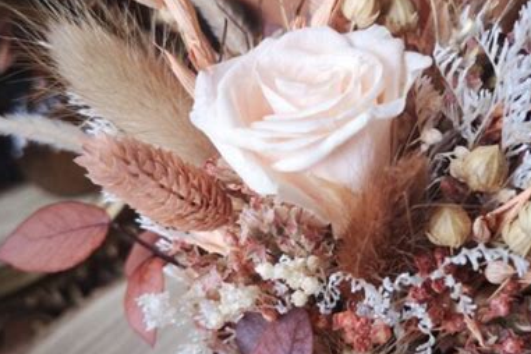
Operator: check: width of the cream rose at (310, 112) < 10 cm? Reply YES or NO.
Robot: YES
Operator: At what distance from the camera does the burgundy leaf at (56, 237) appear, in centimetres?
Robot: I'd say 36.9 cm.
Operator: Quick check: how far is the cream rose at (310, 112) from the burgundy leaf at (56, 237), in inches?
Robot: approx 4.6 in
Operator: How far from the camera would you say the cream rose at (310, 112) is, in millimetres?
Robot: The depth is 285 mm.
